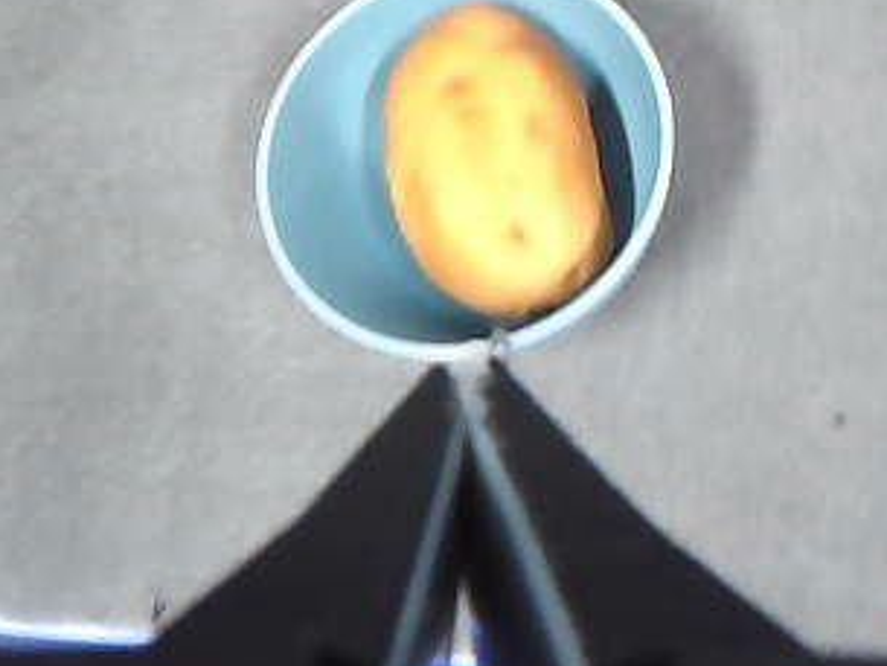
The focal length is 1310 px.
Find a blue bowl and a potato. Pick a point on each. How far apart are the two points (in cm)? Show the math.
Blue bowl: pixel (327, 219), depth ≈ 39.3 cm
Potato: pixel (490, 146), depth ≈ 36.0 cm
Offset across the image ≈ 5.3 cm
Depth offset = 39.3 - 36.0 = 3.3 cm
Straight-line distance = √(offset across the image² + depth offset²) = √(5.3² + 3.3²) = 6.2 cm
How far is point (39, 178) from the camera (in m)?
0.464
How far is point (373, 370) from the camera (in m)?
0.408
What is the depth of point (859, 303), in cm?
37.8
